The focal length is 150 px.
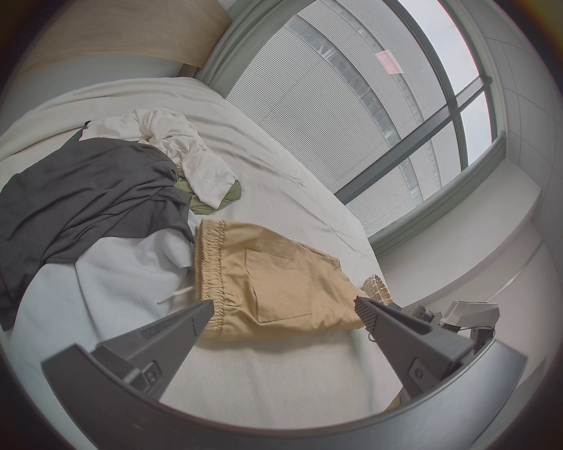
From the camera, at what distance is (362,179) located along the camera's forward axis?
130.5 centimetres

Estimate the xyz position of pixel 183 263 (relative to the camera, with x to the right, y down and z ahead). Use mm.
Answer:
(-124, 49, 170)

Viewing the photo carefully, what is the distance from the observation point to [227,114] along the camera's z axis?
640mm

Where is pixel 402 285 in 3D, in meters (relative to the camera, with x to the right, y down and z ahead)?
(1.481, 0.736, 1.477)

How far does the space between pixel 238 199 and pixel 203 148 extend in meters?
0.146

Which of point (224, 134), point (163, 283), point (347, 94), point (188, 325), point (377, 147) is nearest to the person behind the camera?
point (188, 325)

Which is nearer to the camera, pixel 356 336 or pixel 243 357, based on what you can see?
pixel 243 357

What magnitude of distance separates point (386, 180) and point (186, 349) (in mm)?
1682

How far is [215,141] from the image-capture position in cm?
41.7

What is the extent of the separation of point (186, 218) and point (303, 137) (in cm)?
118.6

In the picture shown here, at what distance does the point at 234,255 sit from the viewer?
0.657ft

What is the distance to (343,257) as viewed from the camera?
616mm

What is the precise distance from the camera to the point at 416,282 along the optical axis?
136.1 centimetres

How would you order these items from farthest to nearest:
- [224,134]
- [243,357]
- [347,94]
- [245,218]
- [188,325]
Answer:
[347,94], [224,134], [245,218], [243,357], [188,325]

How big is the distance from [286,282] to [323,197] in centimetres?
82.1

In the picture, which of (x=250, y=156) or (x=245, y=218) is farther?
(x=250, y=156)

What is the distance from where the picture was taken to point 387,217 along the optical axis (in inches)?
60.82

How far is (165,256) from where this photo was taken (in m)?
0.158

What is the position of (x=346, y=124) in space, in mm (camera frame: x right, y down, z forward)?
(526, -816, 1026)

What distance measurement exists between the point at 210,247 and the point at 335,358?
14.40 inches

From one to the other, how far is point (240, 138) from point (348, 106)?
3.158 feet

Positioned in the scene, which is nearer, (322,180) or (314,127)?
(314,127)

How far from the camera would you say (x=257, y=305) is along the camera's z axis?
6.56 inches
